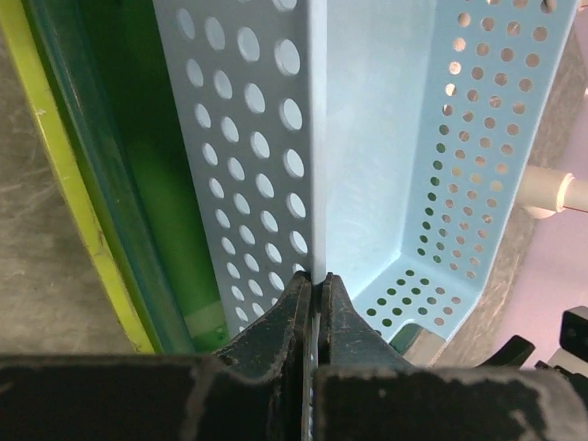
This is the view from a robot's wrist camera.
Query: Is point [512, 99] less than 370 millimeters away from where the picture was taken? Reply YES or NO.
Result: YES.
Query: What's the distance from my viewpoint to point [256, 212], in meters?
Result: Roughly 0.160 meters.
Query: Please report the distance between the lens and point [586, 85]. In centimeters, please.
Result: Roughly 83.1 centimeters.
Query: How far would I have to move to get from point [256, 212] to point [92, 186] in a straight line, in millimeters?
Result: Roughly 77 millimeters.
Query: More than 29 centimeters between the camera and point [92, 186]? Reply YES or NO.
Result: NO.
